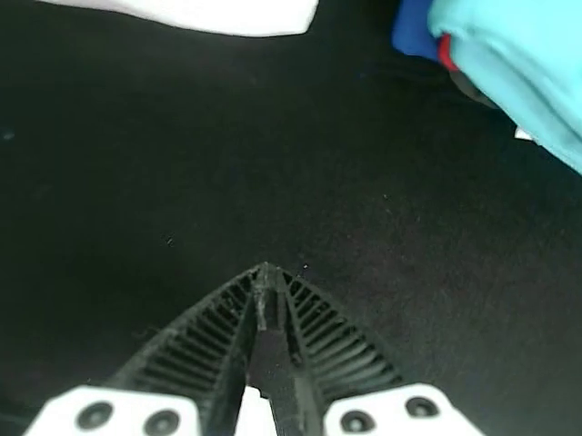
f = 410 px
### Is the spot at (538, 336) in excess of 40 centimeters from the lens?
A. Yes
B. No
B.

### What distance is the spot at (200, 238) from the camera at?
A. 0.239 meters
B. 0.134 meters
A.

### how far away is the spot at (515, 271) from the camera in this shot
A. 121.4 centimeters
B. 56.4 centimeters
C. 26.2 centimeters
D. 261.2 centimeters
C.

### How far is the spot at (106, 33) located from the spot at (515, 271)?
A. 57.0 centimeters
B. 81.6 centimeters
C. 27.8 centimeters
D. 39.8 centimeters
C.

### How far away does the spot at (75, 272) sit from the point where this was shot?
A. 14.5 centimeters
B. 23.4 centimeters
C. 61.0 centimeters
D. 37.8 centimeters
B.

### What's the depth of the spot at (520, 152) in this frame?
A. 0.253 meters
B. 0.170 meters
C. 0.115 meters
A.

